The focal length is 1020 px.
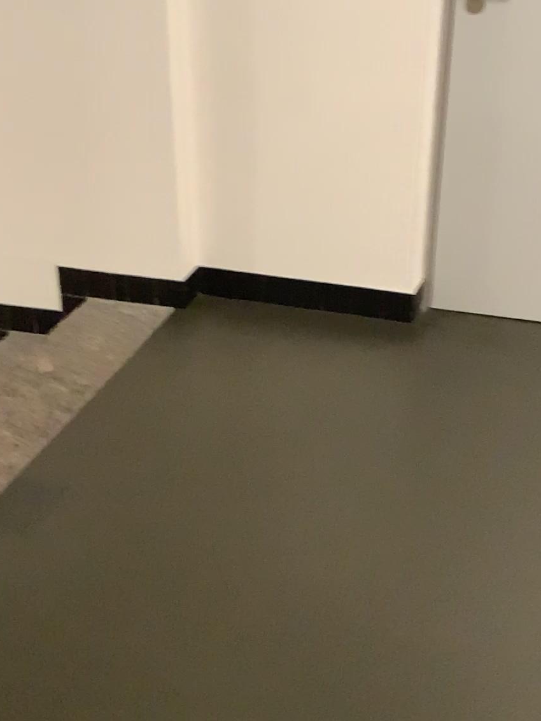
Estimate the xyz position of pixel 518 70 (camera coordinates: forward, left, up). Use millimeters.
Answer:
(2807, -691, 810)

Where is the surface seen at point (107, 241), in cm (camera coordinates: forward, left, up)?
(322, 51, 37)

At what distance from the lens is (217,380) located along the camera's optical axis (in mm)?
2817

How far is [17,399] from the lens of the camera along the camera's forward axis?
2.73 m

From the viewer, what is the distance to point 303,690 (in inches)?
71.9

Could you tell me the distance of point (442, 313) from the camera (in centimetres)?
318

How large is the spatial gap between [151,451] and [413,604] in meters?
0.80

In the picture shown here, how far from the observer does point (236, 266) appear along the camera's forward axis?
3.26 meters

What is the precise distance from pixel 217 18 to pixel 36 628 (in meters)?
1.79

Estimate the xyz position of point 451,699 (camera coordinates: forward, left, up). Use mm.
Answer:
(1804, -320, -600)

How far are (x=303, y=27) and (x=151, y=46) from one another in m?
0.43

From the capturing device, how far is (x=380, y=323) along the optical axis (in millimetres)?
3120

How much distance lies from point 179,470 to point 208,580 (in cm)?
41

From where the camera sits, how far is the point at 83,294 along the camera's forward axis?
11.0 feet

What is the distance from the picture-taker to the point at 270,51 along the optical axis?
114 inches

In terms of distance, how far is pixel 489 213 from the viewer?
303 cm

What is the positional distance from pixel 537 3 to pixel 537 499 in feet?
4.40
